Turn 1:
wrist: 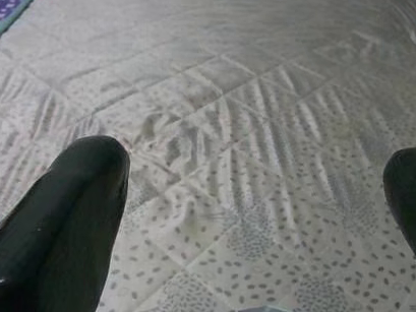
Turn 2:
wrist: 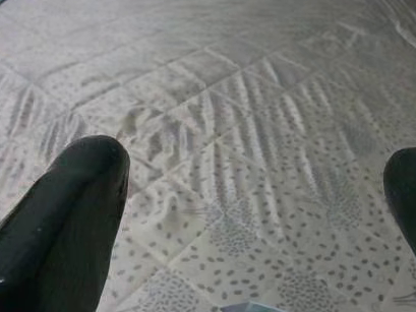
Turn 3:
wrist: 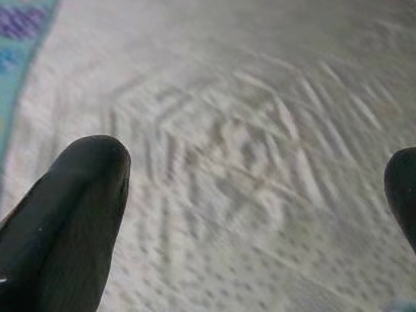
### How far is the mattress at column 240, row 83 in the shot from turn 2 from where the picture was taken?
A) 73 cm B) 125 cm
A)

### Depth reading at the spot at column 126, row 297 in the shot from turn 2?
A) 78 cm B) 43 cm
B)

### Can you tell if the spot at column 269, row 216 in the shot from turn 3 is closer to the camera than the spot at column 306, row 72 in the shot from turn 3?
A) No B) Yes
B)

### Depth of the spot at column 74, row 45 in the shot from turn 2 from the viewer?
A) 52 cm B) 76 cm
B)

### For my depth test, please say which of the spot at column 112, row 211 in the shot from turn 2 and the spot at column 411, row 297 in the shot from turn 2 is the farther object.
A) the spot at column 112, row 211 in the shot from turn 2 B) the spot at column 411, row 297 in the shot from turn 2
B)

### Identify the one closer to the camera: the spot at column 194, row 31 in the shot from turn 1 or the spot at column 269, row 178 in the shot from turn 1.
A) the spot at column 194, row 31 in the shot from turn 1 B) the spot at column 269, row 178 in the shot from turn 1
B)

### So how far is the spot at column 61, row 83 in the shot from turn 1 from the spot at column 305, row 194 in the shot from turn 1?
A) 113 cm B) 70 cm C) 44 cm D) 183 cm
C)

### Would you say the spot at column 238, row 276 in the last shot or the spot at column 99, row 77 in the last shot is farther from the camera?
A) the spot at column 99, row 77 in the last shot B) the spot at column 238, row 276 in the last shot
A)

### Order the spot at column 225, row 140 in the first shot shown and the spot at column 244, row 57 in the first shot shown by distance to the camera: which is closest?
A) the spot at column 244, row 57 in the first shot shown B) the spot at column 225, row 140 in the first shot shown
B)

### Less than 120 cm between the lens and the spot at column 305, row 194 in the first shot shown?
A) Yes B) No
A)

